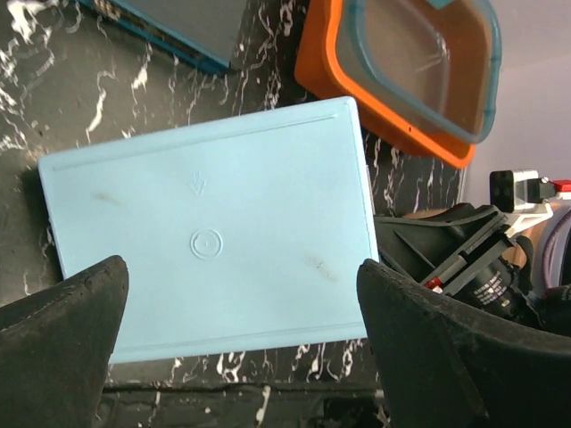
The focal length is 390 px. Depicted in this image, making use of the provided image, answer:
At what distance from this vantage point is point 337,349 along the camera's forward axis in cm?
65.0

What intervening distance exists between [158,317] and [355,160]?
206 mm

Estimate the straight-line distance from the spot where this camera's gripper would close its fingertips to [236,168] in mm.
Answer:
167

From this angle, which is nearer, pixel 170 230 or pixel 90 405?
pixel 90 405

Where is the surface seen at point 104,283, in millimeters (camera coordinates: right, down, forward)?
(-59, 23, 120)

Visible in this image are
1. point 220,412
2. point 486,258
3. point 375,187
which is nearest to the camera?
point 486,258

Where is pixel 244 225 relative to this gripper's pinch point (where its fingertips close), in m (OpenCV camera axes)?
(-0.016, -0.010, 0.160)

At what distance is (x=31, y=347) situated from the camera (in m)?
0.078

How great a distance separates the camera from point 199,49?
0.436 m

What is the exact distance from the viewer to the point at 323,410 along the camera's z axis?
0.633m

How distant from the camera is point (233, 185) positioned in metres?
0.305

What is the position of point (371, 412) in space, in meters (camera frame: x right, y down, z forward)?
(0.147, 0.345, 0.679)

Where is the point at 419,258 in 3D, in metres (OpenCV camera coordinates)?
(0.120, 0.040, 0.362)

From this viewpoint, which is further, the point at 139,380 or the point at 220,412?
the point at 220,412

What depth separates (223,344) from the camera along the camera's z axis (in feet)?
1.053

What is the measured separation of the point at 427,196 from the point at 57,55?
693 mm

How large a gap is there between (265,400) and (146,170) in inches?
15.97

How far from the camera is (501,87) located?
3.143ft

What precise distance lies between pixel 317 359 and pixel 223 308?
0.359 metres

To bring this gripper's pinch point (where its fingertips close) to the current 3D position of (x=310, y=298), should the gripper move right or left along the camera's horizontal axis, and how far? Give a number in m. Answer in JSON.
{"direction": "right", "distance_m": 0.036}

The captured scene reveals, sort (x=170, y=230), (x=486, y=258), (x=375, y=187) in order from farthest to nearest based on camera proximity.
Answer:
1. (x=375, y=187)
2. (x=486, y=258)
3. (x=170, y=230)

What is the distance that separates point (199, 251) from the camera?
0.310 m

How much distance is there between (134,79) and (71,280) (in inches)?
14.93

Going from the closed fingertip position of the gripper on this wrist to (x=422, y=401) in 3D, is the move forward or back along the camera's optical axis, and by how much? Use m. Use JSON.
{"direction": "back", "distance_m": 0.050}

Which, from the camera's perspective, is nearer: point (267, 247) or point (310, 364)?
point (267, 247)

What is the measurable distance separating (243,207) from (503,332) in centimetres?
24.0

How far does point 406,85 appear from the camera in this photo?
70.5 cm
